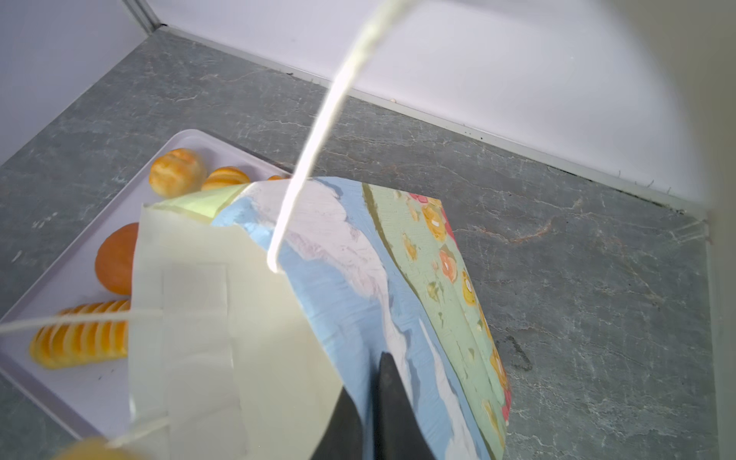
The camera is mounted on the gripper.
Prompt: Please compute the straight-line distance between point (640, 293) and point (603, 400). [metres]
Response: 0.150

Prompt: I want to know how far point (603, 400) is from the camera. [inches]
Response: 12.2

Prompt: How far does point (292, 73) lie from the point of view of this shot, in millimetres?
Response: 528

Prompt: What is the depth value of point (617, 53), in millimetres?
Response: 321

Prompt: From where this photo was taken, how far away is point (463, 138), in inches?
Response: 18.1

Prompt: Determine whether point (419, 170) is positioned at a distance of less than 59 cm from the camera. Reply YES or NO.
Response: YES

